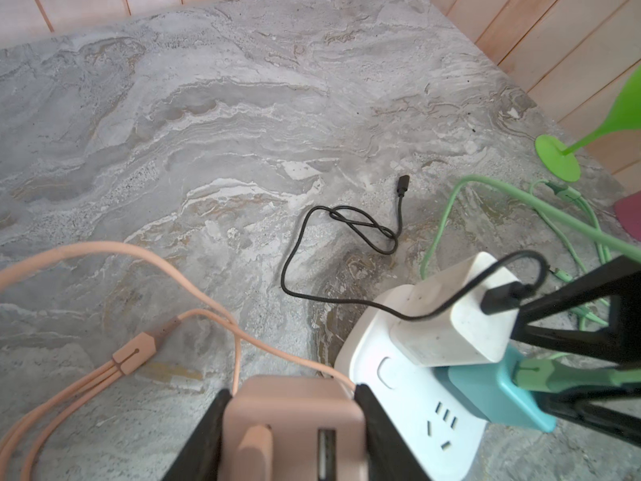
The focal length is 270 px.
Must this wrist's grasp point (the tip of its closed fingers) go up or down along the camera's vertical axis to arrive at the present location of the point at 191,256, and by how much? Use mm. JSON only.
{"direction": "up", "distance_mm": 41}

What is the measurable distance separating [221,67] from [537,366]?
0.334 m

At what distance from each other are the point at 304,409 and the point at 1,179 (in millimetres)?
249

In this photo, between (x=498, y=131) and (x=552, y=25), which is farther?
(x=552, y=25)

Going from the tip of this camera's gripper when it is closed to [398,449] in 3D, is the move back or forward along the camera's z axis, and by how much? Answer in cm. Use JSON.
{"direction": "back", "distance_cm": 2.6}

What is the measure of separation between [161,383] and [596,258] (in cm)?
47.2

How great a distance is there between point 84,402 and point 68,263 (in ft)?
0.268

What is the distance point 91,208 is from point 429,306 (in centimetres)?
23.3

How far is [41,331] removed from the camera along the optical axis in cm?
14.5

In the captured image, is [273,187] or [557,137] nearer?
[273,187]

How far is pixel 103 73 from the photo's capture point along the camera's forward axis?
0.728ft

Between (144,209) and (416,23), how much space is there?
1.527 ft

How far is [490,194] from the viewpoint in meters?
0.336

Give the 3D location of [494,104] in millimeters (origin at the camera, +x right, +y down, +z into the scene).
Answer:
(245, -182, 418)

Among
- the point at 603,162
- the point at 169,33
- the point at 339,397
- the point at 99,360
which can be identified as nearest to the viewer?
the point at 339,397

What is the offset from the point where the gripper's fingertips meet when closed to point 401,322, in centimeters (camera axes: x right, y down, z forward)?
(6.0, -0.5, 8.2)

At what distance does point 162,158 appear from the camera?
0.694 ft

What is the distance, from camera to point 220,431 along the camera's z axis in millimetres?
72

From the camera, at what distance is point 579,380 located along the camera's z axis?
141 mm

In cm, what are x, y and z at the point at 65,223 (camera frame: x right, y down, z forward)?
(-17.7, -1.1, 17.0)

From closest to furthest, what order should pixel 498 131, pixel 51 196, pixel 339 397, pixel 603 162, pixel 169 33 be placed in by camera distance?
1. pixel 339 397
2. pixel 51 196
3. pixel 169 33
4. pixel 498 131
5. pixel 603 162

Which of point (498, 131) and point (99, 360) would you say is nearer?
point (99, 360)

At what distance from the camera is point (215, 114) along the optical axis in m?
0.246

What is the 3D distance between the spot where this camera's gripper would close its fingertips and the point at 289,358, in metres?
0.098

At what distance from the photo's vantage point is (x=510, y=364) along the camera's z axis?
0.514 feet

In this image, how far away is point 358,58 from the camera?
35.3 cm

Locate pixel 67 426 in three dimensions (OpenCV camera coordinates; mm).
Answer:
(-141, 97, 134)
